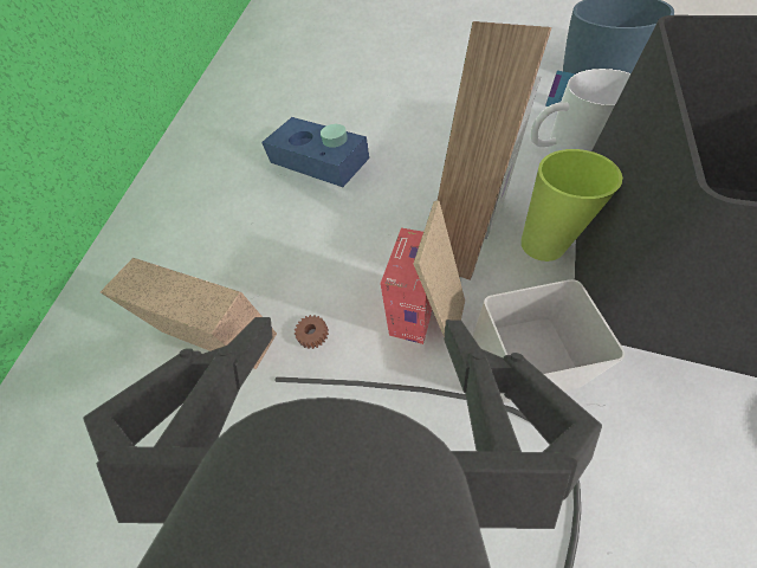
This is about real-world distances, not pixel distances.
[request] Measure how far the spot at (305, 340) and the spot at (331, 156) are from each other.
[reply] 27 cm.
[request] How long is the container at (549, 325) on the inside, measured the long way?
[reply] 8 cm.
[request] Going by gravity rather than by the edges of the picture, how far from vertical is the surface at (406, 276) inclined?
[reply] 90 degrees.
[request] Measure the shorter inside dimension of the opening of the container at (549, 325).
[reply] 7 cm.
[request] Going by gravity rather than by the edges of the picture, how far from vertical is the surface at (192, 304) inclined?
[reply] 90 degrees.
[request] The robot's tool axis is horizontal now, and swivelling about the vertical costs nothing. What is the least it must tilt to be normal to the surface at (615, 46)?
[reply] 8 degrees.
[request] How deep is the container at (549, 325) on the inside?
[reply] 7 cm.
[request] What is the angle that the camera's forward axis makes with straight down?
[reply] 34 degrees.
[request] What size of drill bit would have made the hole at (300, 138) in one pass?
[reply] 4 cm.
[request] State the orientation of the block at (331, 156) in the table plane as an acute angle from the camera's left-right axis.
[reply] 31 degrees.
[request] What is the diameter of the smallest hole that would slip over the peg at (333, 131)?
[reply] 4 cm.
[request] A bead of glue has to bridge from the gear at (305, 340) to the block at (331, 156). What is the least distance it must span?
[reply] 22 cm.
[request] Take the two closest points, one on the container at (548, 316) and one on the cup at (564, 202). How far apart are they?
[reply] 7 cm.
